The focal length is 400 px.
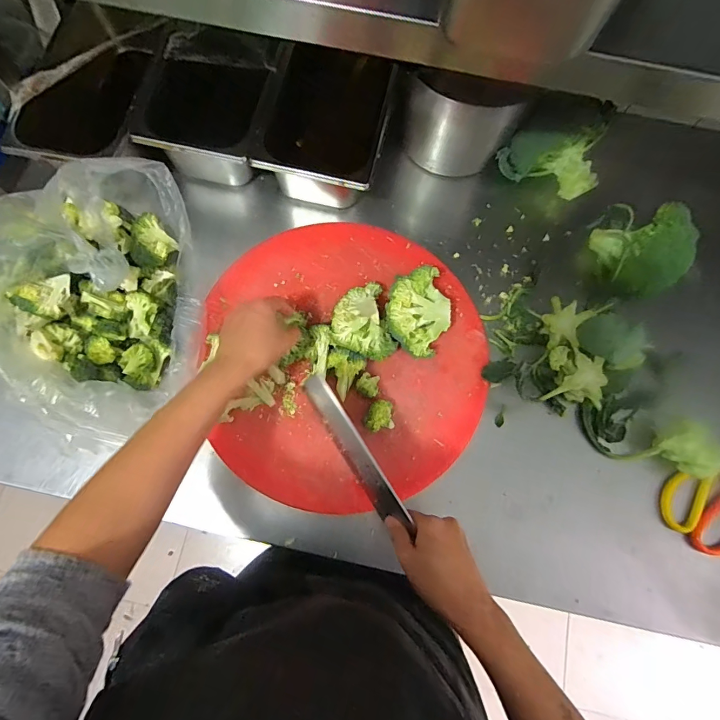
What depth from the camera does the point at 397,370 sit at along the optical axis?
561 mm

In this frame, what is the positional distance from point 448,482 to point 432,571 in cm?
18.6

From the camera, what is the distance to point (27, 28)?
0.650 m

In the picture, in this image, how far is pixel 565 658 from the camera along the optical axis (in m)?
1.148

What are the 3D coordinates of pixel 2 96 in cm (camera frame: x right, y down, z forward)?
(-52.1, -38.4, 56.8)

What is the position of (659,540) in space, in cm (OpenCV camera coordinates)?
(38.4, 23.3, 53.6)

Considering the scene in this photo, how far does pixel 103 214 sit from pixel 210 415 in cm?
35.1

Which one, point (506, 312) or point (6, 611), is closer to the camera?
point (6, 611)

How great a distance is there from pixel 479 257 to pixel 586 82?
0.339 metres

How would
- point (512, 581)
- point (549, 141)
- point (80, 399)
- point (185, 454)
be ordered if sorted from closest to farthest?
point (185, 454) → point (80, 399) → point (512, 581) → point (549, 141)

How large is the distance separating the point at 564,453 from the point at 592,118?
0.461m

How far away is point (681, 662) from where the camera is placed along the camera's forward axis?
1321 mm

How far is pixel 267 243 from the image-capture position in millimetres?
592

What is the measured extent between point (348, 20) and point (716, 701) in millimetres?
1973

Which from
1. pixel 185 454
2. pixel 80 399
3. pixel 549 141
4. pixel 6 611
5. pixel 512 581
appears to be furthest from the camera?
pixel 549 141

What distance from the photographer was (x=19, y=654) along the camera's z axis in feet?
0.702

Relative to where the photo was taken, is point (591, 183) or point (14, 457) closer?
point (14, 457)

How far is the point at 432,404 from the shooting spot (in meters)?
0.552

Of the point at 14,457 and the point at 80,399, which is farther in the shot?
the point at 14,457

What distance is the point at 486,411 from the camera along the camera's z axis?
1.858 ft

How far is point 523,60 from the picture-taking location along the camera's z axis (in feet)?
1.964

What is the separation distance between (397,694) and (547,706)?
0.138m

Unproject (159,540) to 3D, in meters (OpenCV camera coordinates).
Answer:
(-0.582, 0.524, 1.149)
